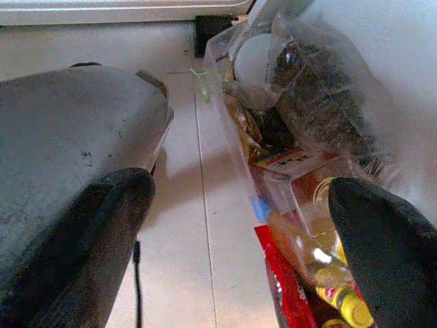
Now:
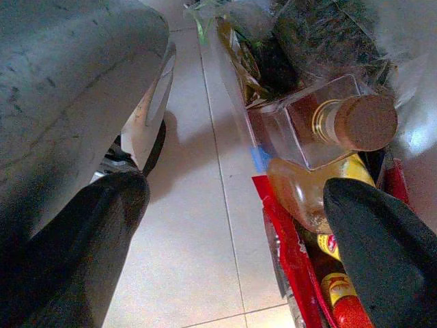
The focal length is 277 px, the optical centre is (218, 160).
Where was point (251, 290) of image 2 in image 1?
[227, 326]
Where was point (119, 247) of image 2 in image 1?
on the gripper
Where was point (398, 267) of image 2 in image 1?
on the gripper
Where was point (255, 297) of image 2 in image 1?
out of view
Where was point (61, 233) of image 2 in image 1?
on the gripper
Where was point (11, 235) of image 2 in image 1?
on the gripper
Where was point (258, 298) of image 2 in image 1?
out of view
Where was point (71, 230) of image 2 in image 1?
on the gripper
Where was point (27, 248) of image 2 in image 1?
on the gripper
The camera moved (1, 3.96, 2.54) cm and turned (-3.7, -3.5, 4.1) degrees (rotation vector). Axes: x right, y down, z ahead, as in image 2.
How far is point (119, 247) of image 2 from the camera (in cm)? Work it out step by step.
In image 1: it moves with the camera, so can't triangulate
Depth ~ 7.7 cm
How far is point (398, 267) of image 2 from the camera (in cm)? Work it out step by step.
In image 1: it moves with the camera, so can't triangulate
Depth ~ 6.3 cm
